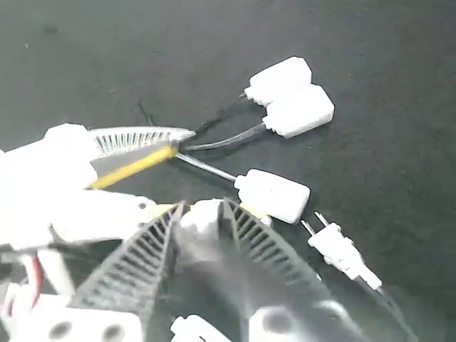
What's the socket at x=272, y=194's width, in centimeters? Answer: Looks like 3.3 centimeters.
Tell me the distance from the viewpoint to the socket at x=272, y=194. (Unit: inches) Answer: It's 10.1 inches away.
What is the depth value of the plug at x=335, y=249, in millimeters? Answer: Roughly 233 millimeters.
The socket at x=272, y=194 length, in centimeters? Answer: My estimate is 6.0 centimeters.
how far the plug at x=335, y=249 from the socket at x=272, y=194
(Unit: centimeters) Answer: Best guess: 6.0 centimeters.
